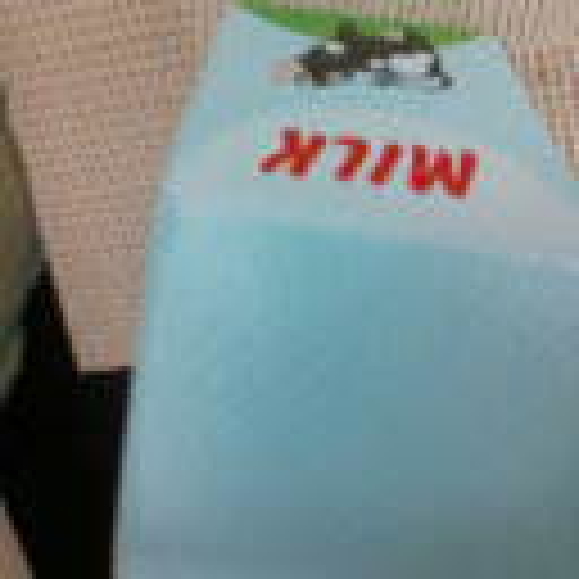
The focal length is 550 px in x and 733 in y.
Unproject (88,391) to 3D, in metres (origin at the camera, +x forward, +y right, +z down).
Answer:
(0.093, -0.034, 0.012)

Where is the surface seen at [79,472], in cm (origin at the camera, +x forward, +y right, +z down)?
(9.8, -3.7, 2.3)

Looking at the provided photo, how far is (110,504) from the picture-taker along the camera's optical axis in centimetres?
10.1

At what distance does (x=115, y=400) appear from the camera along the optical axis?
0.308 feet

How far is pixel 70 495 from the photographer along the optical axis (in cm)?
10.0

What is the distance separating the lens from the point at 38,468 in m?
0.097

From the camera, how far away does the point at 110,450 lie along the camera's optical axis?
97mm

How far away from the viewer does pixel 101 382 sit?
0.093 meters

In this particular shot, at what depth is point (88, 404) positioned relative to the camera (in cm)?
9.4

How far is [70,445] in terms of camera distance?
0.316 feet
